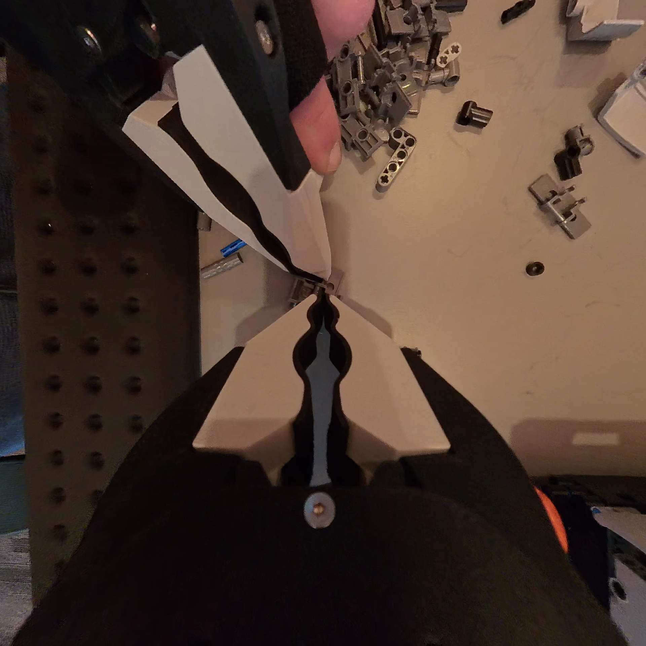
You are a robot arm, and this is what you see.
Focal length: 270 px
Q: So how far is the assembly located at 333,282 from the dark studded panel located at 87,279? Measure in inches. No need to be exact.
A: 5 inches.
Q: Could you estimate how far the dark studded panel located at 87,279 is from the camera? Measure in inches. No need to be exact.
A: 6 inches.
Q: Tell me if pixel 291,354 is farther away than the assembly located at 333,282. Yes or no?
A: No.
Q: So how far away from us is the grey L-beam located at 396,159 in this picture? Measure in inches. No need to be exact.
A: 6 inches.
